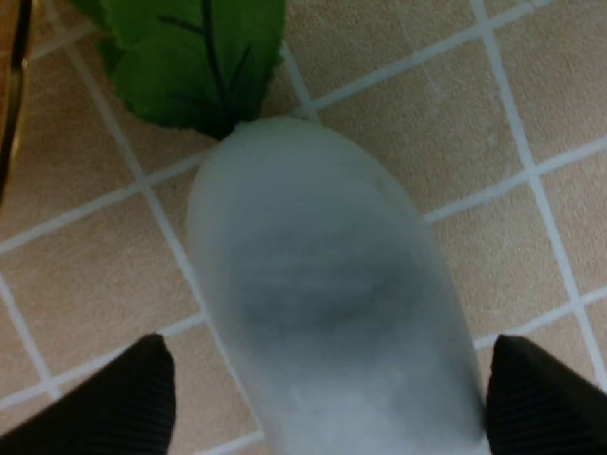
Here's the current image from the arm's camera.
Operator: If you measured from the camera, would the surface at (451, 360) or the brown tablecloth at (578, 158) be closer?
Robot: surface at (451, 360)
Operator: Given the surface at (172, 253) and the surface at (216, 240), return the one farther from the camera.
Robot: surface at (172, 253)
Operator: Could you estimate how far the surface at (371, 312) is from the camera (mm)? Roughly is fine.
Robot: 114
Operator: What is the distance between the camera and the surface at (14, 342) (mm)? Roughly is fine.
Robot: 165
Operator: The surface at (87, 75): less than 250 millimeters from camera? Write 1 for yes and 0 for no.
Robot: 1
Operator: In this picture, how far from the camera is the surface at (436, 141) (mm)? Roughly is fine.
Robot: 153
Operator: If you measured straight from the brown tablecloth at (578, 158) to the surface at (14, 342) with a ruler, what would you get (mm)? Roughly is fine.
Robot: 165
